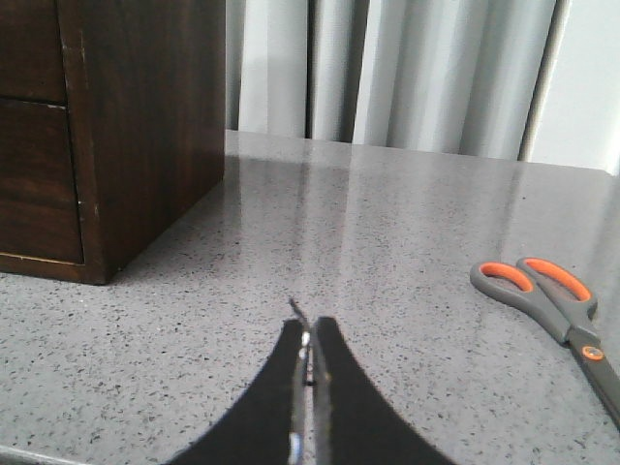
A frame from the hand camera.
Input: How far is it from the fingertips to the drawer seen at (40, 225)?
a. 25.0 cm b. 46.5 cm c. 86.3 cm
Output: a. 25.0 cm
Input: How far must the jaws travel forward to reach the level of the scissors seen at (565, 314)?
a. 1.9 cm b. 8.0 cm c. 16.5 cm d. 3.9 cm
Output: c. 16.5 cm
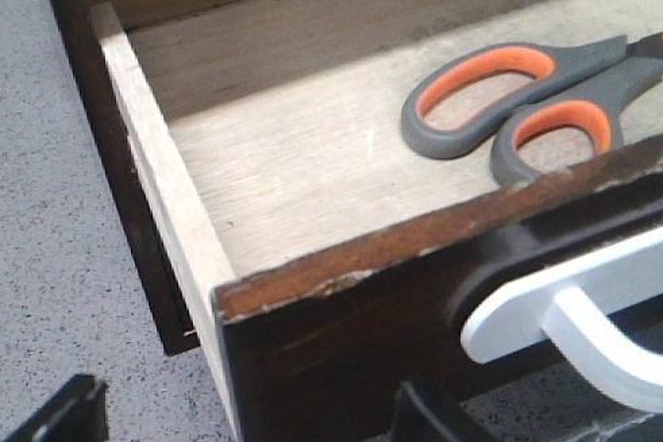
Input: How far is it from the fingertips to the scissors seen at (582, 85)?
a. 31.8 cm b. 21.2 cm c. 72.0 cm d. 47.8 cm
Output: b. 21.2 cm
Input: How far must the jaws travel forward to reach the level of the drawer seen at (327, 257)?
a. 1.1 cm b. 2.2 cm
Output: b. 2.2 cm
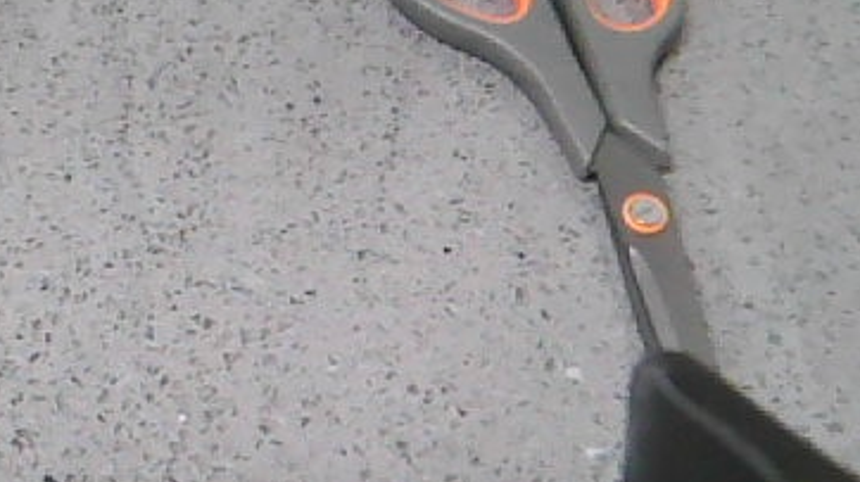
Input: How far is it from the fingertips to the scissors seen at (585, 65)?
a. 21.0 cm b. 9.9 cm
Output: a. 21.0 cm
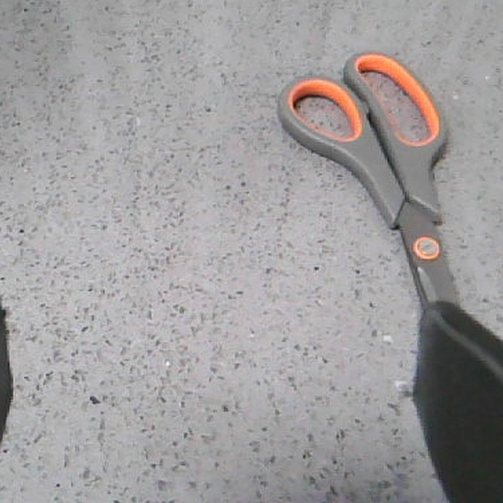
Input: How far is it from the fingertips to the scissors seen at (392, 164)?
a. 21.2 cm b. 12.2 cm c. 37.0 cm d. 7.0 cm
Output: a. 21.2 cm
